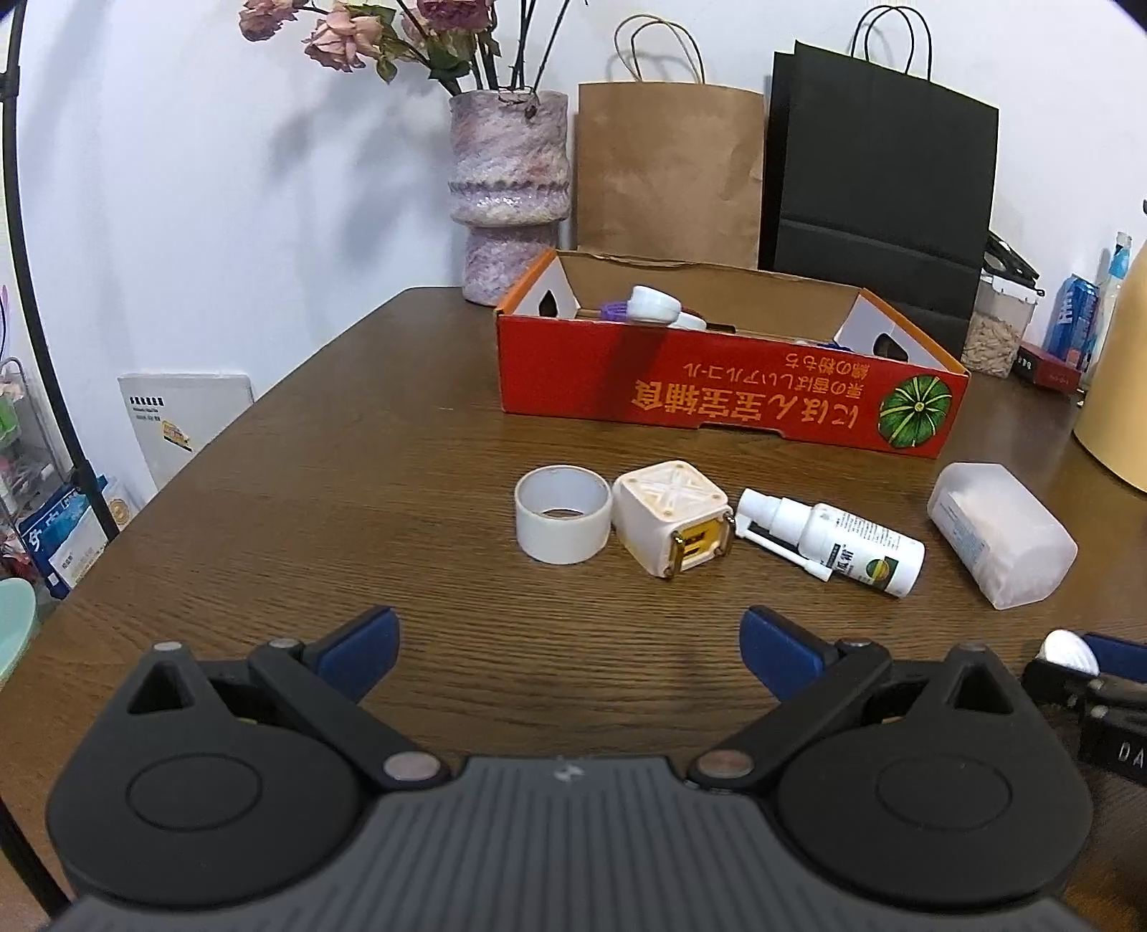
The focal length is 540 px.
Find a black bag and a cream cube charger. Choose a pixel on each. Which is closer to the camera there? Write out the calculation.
Black bag: pixel (878, 160), depth ~ 40.4 cm
Cream cube charger: pixel (671, 515), depth ~ 22.1 cm
Compare the depths: 22.1 < 40.4
Answer: cream cube charger
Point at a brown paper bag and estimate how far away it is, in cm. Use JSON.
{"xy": [671, 160], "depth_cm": 48.3}
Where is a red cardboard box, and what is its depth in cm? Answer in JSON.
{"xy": [770, 367], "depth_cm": 30.9}
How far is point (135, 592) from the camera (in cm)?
20.5
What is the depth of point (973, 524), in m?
0.22
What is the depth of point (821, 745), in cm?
6.0
